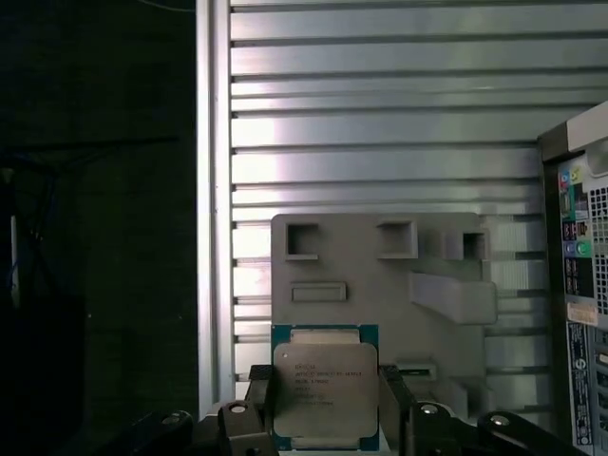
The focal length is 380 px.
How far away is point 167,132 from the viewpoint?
1.246 m

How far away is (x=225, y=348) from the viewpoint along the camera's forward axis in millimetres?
393

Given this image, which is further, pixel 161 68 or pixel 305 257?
pixel 161 68

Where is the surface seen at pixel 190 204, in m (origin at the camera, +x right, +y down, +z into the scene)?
(-0.366, -0.089, 1.236)

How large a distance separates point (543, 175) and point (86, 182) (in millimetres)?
1296

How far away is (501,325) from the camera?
39.2cm

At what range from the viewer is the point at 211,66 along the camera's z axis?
411 mm

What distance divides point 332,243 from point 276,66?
20.2 centimetres

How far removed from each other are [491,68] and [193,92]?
1.057m

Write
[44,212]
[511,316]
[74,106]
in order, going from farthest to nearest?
[74,106]
[44,212]
[511,316]

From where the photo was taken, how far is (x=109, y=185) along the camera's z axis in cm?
124.3

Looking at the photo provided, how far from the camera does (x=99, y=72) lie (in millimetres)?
1259

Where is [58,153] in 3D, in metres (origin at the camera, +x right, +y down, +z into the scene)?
(-0.775, -0.250, 1.187)

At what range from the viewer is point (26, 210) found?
1.175 metres

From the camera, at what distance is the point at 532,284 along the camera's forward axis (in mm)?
393

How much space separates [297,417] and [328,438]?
0.015 m

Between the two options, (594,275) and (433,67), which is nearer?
(594,275)

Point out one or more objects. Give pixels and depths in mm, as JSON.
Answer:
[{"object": "grey holder block", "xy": [380, 275], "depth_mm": 390}, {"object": "cpu", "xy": [325, 388], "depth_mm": 151}]
